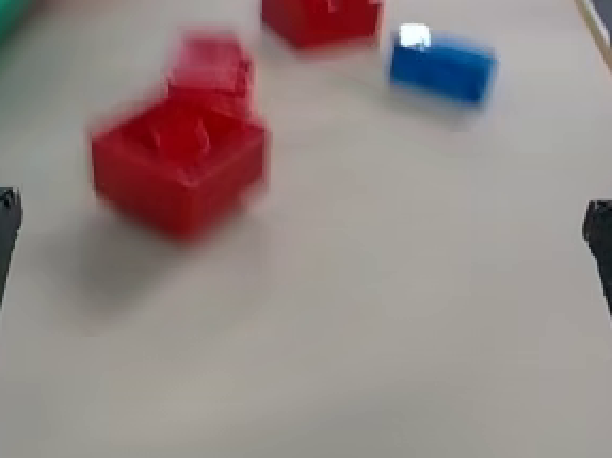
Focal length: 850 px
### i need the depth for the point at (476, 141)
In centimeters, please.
25.0 cm.

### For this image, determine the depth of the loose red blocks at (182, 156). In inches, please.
8.0 in.

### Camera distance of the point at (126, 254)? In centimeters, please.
20.0 cm.

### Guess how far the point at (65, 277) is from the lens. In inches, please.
7.6 in.

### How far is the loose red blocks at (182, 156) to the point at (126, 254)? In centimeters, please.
2.7 cm.

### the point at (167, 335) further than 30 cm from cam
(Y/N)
N.

